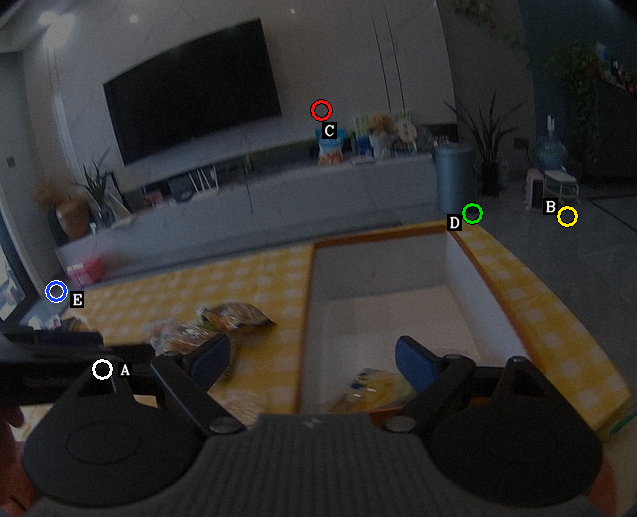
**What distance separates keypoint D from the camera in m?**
I'd say 1.5 m.

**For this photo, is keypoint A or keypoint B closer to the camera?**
Closer: keypoint A

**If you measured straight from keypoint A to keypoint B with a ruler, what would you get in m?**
Somewhere around 2.1 m.

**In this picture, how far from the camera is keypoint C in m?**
The camera is 1.7 m from keypoint C.

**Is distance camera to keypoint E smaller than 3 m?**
Yes.

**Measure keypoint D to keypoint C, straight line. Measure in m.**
roughly 1.1 m

